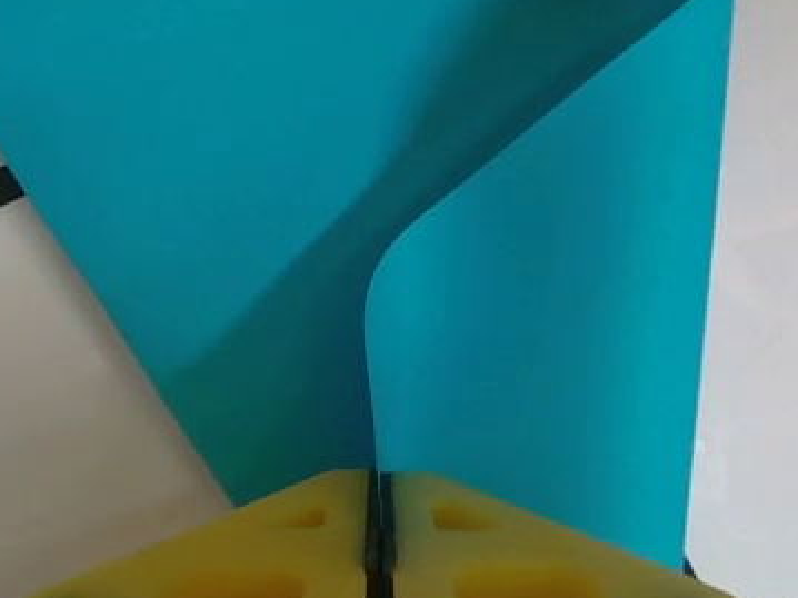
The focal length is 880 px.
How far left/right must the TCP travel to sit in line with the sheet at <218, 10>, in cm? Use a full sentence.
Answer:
To line the gripper up with the sheet at <218, 10>, it needs to move 1.9 cm to the left.
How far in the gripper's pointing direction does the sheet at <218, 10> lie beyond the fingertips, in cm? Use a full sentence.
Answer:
The sheet at <218, 10> lies ahead of the gripper tips, along the gripper axis, by 3.3 cm.
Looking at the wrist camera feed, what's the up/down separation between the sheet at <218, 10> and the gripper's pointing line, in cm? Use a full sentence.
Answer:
Viewed through the wrist-mounted camera, the sheet at <218, 10> is displaced vertically from the gripper's boresight by 4.5 cm up.
